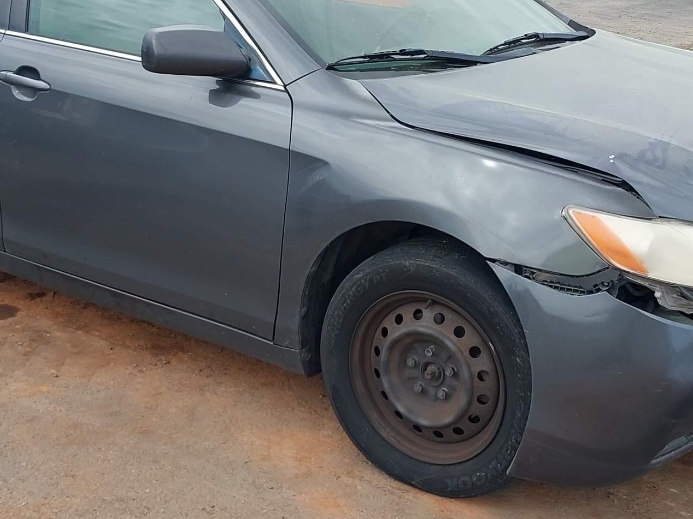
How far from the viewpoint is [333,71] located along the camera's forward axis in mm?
3484

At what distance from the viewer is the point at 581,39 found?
443cm

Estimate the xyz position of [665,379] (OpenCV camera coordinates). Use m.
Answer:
(0.79, 0.30, 2.93)

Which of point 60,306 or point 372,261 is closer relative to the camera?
point 372,261

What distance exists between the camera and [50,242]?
4057 millimetres

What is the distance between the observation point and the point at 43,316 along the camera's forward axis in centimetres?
464

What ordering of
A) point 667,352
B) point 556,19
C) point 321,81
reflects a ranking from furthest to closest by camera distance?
point 556,19, point 321,81, point 667,352

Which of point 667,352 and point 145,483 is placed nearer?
point 667,352

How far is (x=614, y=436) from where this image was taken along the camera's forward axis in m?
3.04

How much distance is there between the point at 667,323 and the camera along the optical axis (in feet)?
9.57

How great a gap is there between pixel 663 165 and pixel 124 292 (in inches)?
72.0

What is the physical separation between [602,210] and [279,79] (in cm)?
107

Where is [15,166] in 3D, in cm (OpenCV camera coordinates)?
(-116, -33, 405)

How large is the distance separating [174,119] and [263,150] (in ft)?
1.18

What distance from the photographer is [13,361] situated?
4233 millimetres

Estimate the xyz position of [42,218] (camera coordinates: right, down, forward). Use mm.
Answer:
(-1057, -145, 4040)

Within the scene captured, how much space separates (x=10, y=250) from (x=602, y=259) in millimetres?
2255

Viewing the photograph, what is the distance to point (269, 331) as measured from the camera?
360 cm

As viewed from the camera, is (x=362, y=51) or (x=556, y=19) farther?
(x=556, y=19)

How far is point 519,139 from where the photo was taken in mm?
3120

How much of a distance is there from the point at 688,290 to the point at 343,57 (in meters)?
1.29

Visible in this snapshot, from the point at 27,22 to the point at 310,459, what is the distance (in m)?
1.83

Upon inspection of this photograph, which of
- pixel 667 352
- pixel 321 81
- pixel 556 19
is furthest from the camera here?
pixel 556 19
